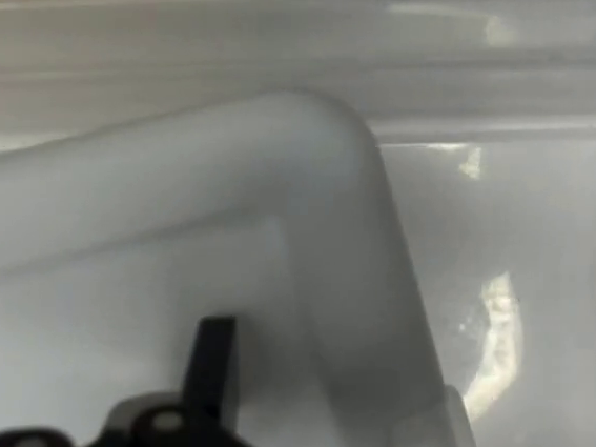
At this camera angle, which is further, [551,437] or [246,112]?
[551,437]

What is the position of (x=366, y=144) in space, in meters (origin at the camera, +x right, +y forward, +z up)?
(0.014, 0.158, 0.016)

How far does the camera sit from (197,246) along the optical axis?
6.12 inches

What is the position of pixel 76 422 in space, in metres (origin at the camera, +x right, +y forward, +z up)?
(-0.046, 0.158, -0.041)

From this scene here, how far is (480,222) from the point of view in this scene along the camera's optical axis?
0.28m

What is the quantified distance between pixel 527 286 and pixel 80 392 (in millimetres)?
183

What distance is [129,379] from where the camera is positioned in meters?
0.16

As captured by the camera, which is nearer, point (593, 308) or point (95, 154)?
point (95, 154)

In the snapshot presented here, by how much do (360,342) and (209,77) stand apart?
14.5 centimetres

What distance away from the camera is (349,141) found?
15.7 cm

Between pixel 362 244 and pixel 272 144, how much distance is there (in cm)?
2.7

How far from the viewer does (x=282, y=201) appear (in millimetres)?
155

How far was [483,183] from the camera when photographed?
0.926 ft

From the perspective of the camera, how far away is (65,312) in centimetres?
15.6

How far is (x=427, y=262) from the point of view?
285mm

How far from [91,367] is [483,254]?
17.0cm

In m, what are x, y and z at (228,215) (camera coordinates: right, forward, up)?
(-0.014, 0.155, 0.002)

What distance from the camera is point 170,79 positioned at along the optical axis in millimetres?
273

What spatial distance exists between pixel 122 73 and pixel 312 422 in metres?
0.16

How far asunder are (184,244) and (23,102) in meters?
0.15

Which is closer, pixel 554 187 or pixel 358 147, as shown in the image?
pixel 358 147
